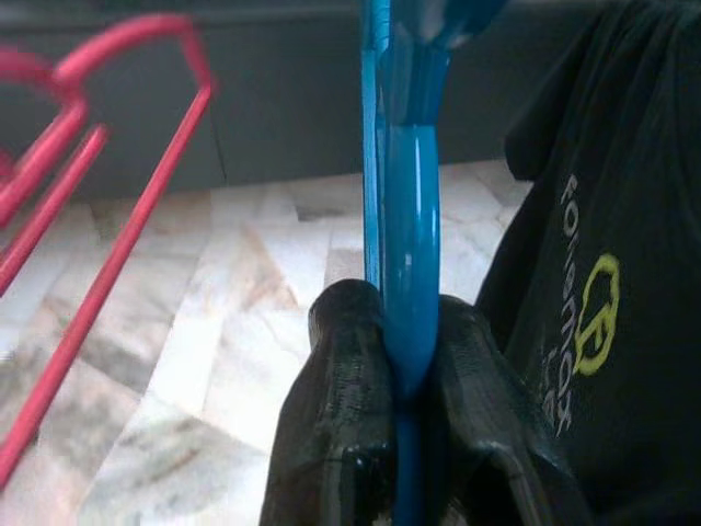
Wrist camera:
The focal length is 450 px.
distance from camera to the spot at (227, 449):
75.2 cm
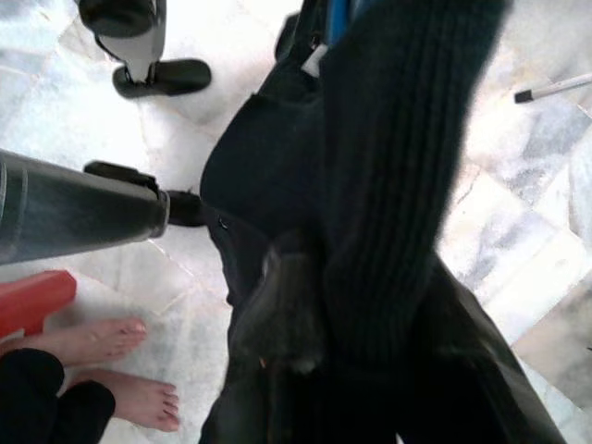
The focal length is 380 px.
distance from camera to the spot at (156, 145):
71.6 cm
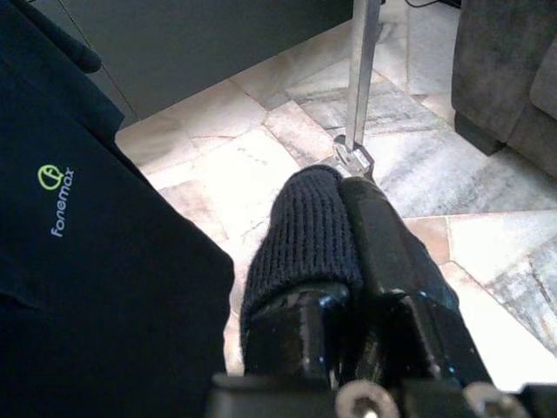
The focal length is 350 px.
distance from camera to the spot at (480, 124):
80.3 cm
